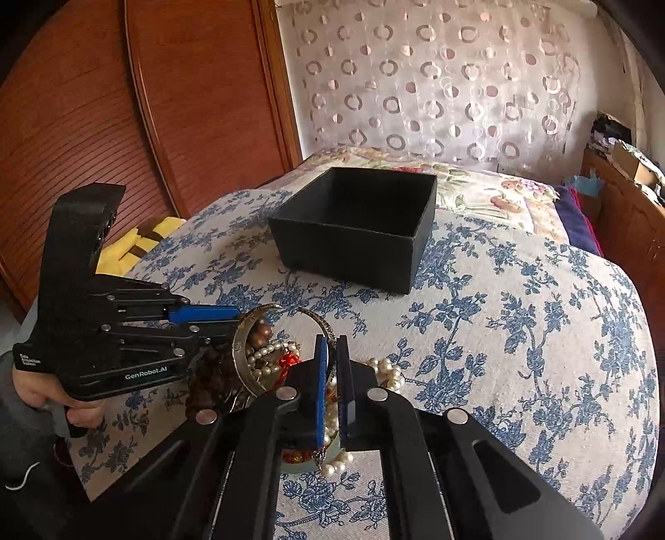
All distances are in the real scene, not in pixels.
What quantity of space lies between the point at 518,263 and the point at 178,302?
0.309m

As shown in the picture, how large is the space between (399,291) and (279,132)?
1328 mm

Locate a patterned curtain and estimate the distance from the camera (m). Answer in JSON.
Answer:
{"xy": [435, 82], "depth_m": 1.337}

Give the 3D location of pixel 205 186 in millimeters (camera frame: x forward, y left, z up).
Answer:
(910, 515, 384)

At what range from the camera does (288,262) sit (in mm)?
244

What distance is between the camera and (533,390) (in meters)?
0.121

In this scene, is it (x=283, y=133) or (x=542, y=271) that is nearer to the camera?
(x=542, y=271)

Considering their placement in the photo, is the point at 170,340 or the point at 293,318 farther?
the point at 293,318

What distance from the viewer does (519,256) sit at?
0.698ft

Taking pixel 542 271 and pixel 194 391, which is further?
pixel 542 271

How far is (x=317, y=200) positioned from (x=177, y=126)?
2.768ft

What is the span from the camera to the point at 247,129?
1015 mm

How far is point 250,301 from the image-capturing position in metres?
0.225

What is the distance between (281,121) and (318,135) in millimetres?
1001

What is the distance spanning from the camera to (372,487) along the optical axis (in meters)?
0.105

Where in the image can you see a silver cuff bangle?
(240, 349)

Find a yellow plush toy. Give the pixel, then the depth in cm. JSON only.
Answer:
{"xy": [136, 244], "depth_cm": 53.4}

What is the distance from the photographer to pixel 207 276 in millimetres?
264

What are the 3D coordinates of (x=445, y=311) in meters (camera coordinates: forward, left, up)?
(0.184, -0.088, -0.024)

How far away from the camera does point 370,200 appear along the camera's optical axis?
0.940ft

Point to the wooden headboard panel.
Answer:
[124, 103]
